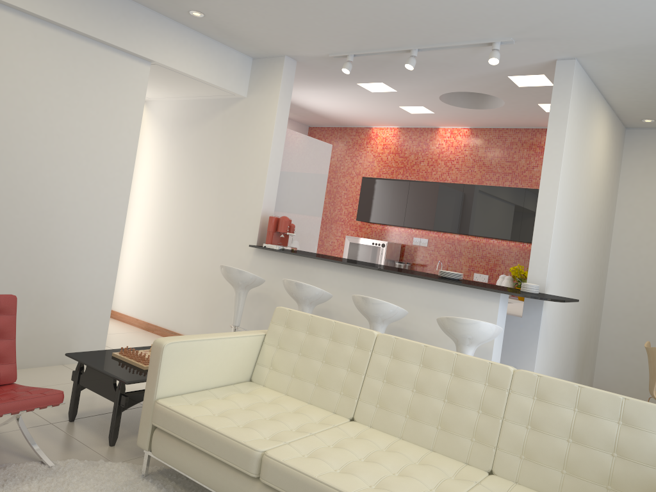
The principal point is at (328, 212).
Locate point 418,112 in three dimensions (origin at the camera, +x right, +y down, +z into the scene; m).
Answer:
(1.19, -1.33, 7.52)

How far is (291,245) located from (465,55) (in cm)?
281

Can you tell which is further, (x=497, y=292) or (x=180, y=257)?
(x=180, y=257)

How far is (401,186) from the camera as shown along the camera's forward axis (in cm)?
803

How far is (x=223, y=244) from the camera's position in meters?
6.07

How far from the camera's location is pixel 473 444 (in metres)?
2.72

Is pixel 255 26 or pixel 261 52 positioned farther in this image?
pixel 261 52

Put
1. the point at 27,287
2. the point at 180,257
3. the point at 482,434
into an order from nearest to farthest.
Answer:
the point at 482,434 < the point at 27,287 < the point at 180,257

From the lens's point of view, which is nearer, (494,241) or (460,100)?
(460,100)

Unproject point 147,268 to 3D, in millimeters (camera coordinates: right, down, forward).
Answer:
(-2157, 665, 6782)

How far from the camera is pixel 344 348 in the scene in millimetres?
3298

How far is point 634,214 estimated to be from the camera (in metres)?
6.57

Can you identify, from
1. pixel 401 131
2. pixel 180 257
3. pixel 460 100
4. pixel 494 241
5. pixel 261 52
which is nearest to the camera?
pixel 261 52

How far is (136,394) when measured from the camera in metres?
3.47

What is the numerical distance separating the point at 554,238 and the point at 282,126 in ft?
9.43

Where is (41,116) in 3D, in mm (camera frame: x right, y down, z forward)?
(-2273, -758, 4496)

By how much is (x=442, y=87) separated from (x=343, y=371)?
12.8 ft

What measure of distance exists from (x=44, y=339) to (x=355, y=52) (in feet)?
12.3

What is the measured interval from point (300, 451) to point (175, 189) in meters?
4.58

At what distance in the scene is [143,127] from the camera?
717cm

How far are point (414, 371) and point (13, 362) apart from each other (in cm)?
229

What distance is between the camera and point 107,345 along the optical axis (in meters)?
5.71

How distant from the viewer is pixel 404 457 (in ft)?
8.83
